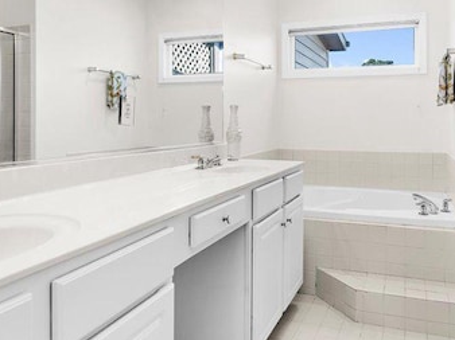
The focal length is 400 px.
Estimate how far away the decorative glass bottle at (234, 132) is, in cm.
251.4
